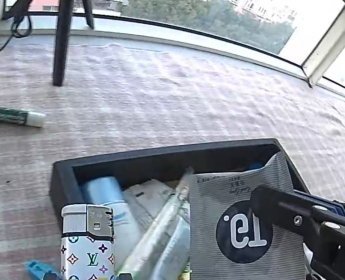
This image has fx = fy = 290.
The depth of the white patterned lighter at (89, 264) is 4.2 inches.
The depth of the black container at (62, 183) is 8.5 inches.
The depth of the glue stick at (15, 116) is 11.1 inches.
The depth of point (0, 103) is 11.8 inches.
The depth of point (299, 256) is 5.9 inches.
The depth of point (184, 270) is 9.2 inches.
